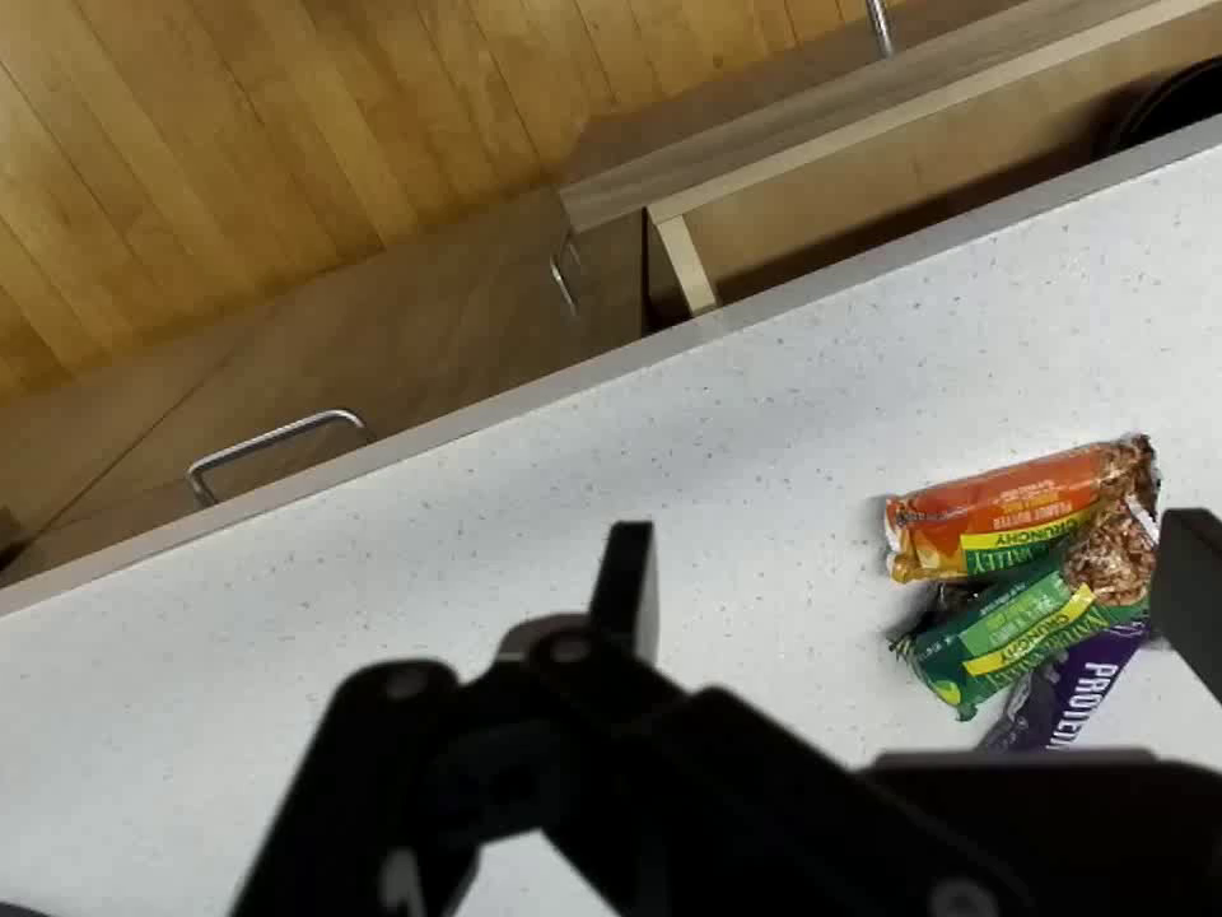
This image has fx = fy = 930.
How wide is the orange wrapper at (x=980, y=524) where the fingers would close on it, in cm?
It's about 4.2 centimeters across.
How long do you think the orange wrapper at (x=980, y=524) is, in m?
I'd say 0.120 meters.
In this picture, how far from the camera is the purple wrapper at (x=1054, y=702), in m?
Looks like 0.452 meters.
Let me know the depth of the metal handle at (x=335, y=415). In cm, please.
It's about 51.1 centimeters away.
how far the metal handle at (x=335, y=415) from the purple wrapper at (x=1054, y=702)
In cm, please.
Straight line: 40.5 centimeters.
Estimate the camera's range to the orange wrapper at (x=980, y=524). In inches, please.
I'd say 16.1 inches.
